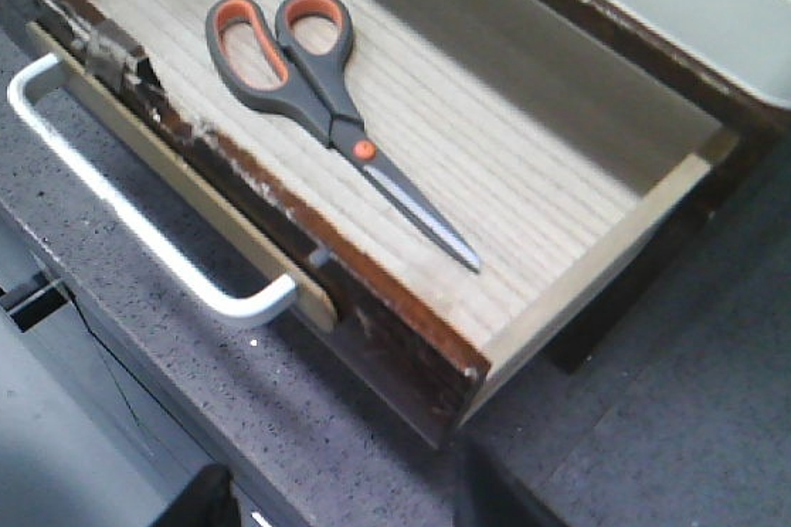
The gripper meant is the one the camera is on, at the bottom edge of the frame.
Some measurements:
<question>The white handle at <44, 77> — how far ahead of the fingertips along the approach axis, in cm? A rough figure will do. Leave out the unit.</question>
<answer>24</answer>
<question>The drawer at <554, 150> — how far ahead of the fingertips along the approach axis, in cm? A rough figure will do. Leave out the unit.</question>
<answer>25</answer>
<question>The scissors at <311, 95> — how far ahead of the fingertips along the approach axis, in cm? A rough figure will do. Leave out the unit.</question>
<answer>26</answer>
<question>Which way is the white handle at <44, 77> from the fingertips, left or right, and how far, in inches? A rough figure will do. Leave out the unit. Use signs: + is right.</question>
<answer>-5</answer>
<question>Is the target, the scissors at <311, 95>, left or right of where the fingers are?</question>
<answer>left</answer>
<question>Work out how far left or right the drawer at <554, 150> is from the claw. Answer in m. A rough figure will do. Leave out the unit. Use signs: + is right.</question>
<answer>+0.10</answer>
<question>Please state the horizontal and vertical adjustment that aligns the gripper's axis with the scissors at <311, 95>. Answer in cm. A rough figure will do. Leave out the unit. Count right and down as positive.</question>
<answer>[-2, -5]</answer>
